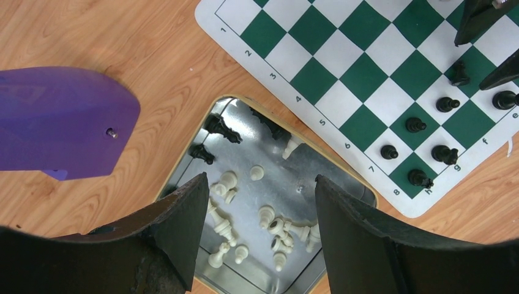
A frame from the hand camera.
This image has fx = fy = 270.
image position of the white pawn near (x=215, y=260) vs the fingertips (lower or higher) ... Lower.
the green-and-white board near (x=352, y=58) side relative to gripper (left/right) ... Right.
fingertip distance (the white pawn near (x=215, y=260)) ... 20 centimetres.
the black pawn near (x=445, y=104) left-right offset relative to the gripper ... Right 18 centimetres.
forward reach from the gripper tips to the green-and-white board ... 17 centimetres.
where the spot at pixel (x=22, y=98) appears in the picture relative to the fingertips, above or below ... Above.
